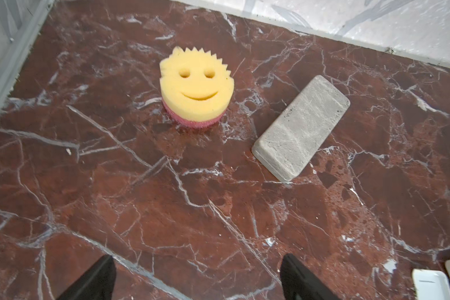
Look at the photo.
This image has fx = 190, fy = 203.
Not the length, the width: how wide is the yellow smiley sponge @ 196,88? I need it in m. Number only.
0.099
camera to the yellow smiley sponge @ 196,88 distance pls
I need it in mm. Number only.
255
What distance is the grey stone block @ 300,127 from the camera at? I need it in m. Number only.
0.265
